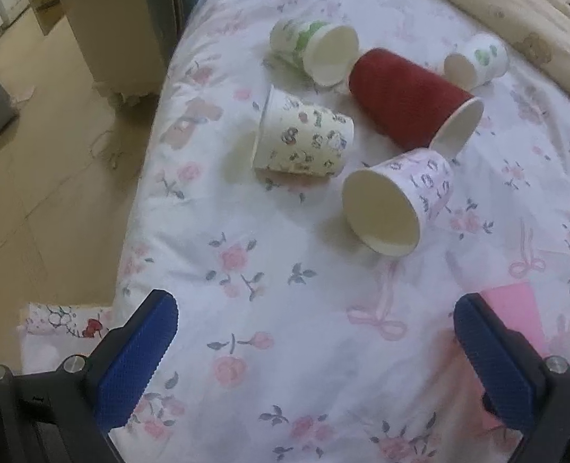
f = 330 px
How far away does the rose-print cup at (396,200) sit from the point where this was shot? Report lengths in cm. The rose-print cup at (396,200) sits about 20.4 centimetres away.
Give the depth of the green-print cup at (312,42) relative to the camera. Report lengths in cm. The camera is 28.0 centimetres from the green-print cup at (312,42).
Does the small clover cup at (477,62) lie farther from the camera than the red cup at (414,102)? (yes/no) yes
I'd like the distance from the camera to the patterned cup at (302,138). Report lengths in cm. Depth: 23.1 centimetres.
If I'm looking through this camera, how far away is the spot at pixel (244,392)? Report lengths in cm. 19.3 centimetres from the camera.
From the camera's viewpoint, is the spot at pixel (538,88) closer in than the spot at pixel (299,41)? (yes/no) no
What's the depth of the spot at pixel (556,242) in this frame? Report lengths in cm. Maybe 25.7 centimetres.
